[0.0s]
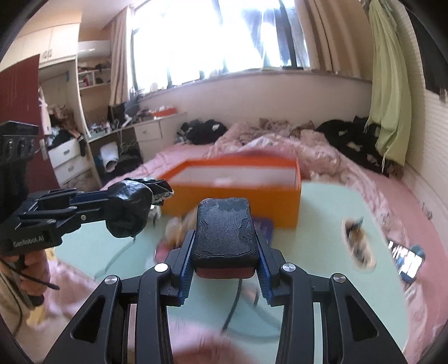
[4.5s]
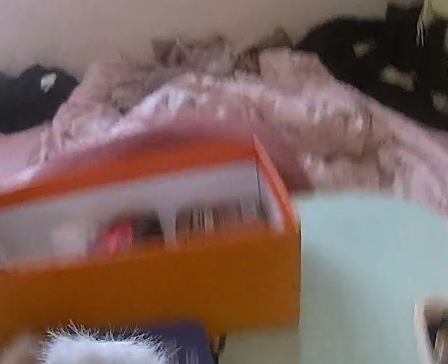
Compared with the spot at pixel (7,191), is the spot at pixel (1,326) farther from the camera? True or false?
False.
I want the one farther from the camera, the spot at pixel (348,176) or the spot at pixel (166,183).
spot at pixel (348,176)
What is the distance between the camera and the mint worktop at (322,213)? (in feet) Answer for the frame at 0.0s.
0.8
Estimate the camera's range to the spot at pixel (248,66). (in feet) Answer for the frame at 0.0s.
4.1
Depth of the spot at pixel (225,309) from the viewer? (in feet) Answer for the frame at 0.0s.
0.4
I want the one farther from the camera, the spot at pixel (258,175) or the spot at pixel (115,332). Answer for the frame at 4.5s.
spot at pixel (258,175)
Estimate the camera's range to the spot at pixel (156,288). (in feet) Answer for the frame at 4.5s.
0.6
